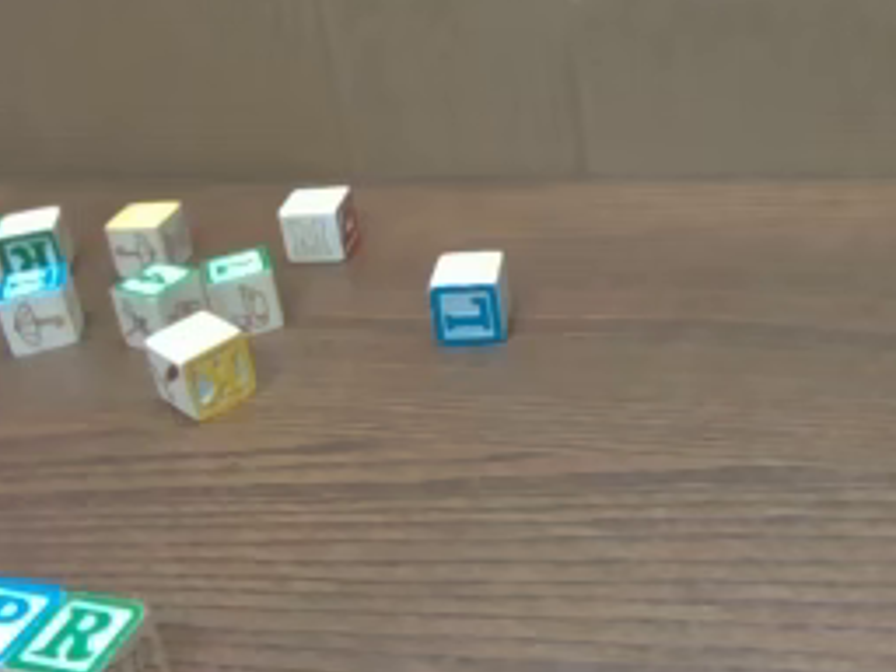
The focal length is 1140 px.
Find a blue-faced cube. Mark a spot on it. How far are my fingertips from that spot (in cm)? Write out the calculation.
Where the fingertips would meet: pixel (578, 653), depth ≈ 9.5 cm
Blue-faced cube: pixel (470, 271), depth ≈ 49.6 cm
Ahead = object depth - fingertip depth = 49.6 - 9.5 = 40.1 cm
Right of the fingertips ≈ -4.8 cm
Down from the fingertips ≈ -2.0 cm
Straight-line distance = √(ahead² + right² + down²) = √(40.1² + (-4.8)² + (-2.0)²) = 40.4 cm
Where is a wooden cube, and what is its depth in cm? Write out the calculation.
Pixel: (197, 351)
Edge pixels: (182, 320), (223, 409)
Apparent size = √((223 - 182)² + (409 - 320)²) = 98 px
Physical size ≈ 4.1 cm
Depth = focal length × physical size / apparent size = 1140 × 4.1 / 98 = 47.7 cm
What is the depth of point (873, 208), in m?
0.58
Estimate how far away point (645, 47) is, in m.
0.61
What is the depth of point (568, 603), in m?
0.35
